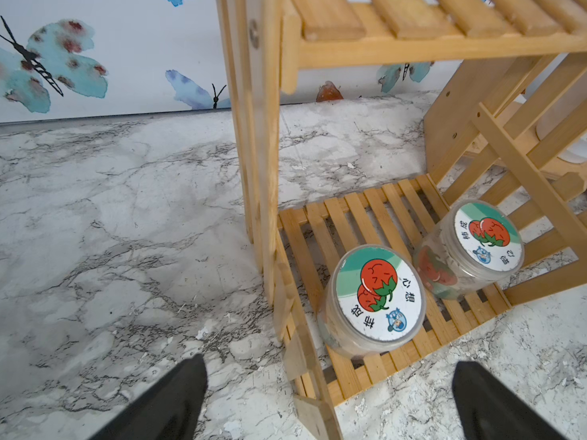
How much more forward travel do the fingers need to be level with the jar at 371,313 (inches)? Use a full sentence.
Depth-wise, along the approach, the jar at 371,313 lies in front of the fingers by 3.8 inches.
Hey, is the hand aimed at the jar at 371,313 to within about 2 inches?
no
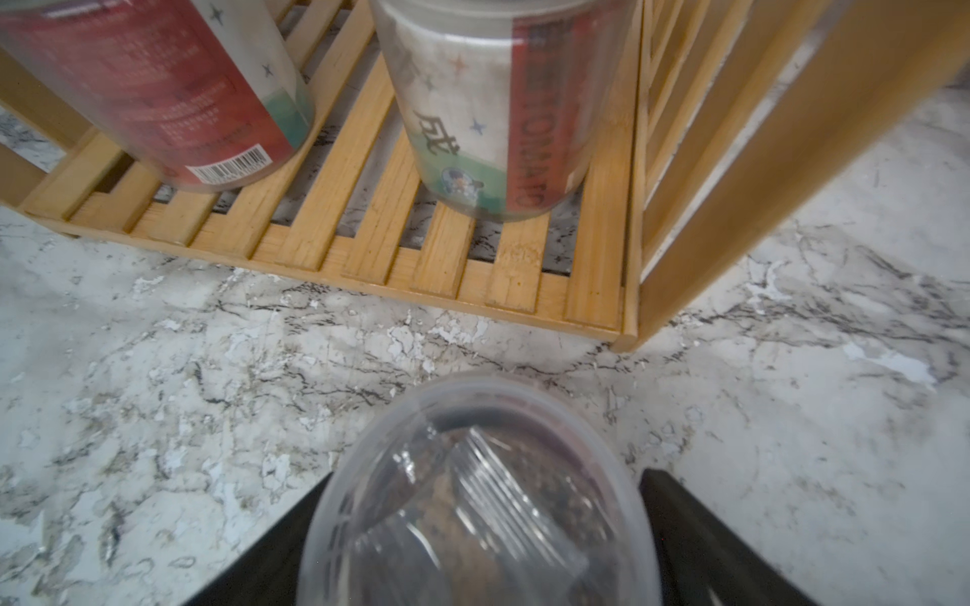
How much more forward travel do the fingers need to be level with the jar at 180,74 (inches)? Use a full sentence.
Depth-wise, along the approach, the jar at 180,74 lies in front of the fingers by 3.0 inches.
